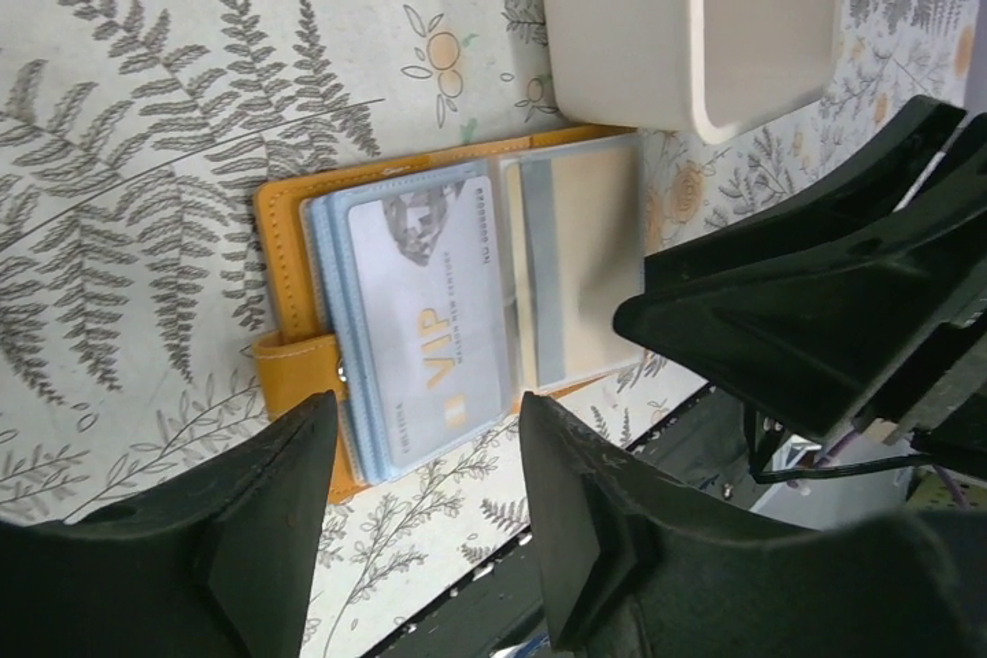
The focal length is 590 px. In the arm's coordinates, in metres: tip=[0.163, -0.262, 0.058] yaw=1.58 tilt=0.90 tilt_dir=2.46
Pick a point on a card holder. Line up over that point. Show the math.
Card holder: pixel (298, 350)
Going straight down, the gripper lands at: (358, 376)
Offset right in the image ≈ -0.019 m
Offset up in the image ≈ 0.011 m
Image right, in the arm's axes = (cos(yaw), sin(yaw)) = (cos(1.58), sin(1.58)) = (-0.009, 1.000)
Image up, in the arm's axes = (-sin(yaw), cos(yaw)) = (-1.000, -0.009)
Move = offset right × image right + offset up × image up = -0.019 × (-0.009, 1.000) + 0.011 × (-1.000, -0.009) = (-0.011, -0.019) m
Target = tip + move = (0.163, -0.262) + (-0.011, -0.019) = (0.152, -0.281) m
Length of the move = √((-0.011)² + (-0.019)²) = 0.022 m
Lined up before the move (within 0.02 m)? 0.022 ≥ 0.02, so no
